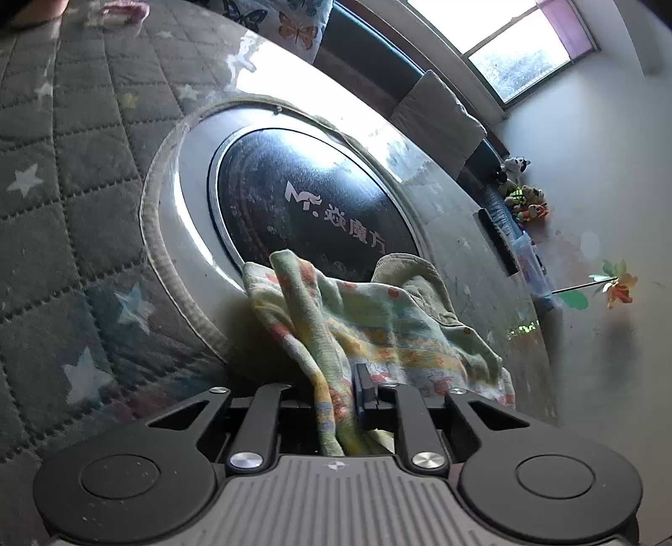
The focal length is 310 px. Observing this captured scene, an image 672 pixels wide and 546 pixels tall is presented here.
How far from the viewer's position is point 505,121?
7.312ft

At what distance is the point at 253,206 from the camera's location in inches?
8.21

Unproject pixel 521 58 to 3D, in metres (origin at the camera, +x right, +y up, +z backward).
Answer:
(1.617, 2.107, -1.782)

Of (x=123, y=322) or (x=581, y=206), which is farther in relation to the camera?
(x=581, y=206)

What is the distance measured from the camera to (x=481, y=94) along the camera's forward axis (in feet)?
6.818

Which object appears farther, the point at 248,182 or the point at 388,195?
the point at 388,195

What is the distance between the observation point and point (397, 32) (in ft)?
4.737

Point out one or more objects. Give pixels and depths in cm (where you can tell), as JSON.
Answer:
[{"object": "dark remote", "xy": [496, 240], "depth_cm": 62.0}, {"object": "dark glass hotplate", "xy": [311, 202]}, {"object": "grey quilted star cover", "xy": [63, 189]}]

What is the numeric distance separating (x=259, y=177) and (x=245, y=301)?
0.356 feet

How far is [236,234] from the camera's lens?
18.9 cm

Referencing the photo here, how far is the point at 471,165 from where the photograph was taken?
1.871 metres

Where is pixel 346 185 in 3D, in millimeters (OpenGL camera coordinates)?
(8, 112, -301)

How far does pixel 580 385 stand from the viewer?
3.982 ft

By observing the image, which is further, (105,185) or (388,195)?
(388,195)

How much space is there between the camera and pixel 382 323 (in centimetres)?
20.2

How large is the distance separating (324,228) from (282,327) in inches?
5.04

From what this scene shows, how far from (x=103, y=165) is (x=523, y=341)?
60.4cm

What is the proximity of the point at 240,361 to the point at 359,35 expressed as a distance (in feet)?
5.922
